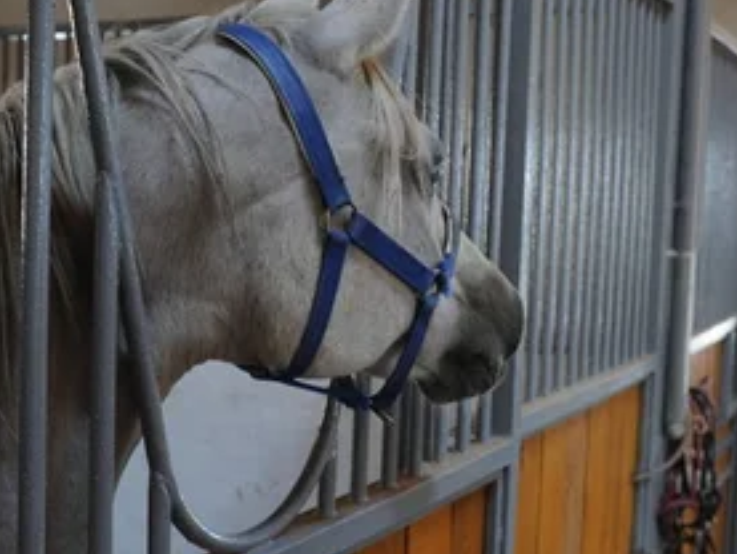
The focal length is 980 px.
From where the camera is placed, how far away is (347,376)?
124 cm

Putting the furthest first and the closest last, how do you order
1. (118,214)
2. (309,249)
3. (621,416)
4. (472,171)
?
(621,416)
(472,171)
(309,249)
(118,214)

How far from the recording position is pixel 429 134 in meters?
1.13

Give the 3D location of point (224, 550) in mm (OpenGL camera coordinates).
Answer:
(-148, -281, -1017)

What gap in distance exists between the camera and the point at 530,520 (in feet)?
6.10

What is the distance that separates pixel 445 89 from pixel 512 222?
302 millimetres

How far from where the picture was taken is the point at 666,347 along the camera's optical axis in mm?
2568

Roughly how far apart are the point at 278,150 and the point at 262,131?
1.0 inches

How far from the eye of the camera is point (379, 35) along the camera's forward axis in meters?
1.05

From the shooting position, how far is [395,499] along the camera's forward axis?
4.35 ft

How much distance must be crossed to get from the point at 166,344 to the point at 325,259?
0.19 meters

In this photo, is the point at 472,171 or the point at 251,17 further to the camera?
the point at 472,171

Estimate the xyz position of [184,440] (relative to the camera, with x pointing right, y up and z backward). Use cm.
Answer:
(-40, -36, -217)

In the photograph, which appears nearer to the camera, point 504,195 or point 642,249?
point 504,195

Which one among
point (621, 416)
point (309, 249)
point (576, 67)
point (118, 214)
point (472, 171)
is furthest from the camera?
point (621, 416)

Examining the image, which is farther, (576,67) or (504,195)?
(576,67)

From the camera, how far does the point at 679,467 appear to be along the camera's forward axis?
265cm

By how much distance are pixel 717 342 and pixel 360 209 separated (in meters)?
2.49

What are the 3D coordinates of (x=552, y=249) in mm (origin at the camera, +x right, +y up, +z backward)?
(358, 55, -1889)

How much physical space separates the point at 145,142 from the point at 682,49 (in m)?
1.90

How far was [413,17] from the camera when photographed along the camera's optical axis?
52.9 inches

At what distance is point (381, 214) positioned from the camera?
1.09 meters

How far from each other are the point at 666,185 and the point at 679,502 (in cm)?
85
